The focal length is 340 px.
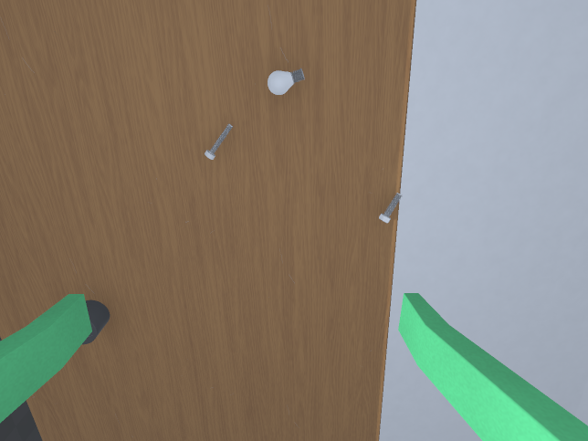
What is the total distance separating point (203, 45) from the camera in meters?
0.34

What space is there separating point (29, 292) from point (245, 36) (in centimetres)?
41.3

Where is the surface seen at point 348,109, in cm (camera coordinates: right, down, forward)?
(5.9, -12.1, 37.3)

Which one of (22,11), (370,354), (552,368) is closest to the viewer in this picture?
(22,11)

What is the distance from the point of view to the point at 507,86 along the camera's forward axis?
1223 millimetres

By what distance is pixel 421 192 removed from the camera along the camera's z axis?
1334 millimetres

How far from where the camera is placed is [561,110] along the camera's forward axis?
1.26m

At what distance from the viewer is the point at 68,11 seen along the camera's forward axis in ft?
1.07

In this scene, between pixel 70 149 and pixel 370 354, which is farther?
pixel 370 354

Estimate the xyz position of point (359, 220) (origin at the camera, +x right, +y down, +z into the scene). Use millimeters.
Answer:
(80, 0, 417)

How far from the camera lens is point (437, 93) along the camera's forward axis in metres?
1.22

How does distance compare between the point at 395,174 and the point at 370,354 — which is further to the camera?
the point at 370,354

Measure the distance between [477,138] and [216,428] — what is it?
1268 mm

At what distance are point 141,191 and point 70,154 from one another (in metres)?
0.08

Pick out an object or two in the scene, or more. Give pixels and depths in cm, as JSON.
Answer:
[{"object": "bolt", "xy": [217, 142], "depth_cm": 36.9}, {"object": "bulb", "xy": [283, 80], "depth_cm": 33.9}]

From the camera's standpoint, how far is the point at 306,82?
36.2 centimetres

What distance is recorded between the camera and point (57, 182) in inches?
14.95

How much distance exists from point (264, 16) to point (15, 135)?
0.975ft
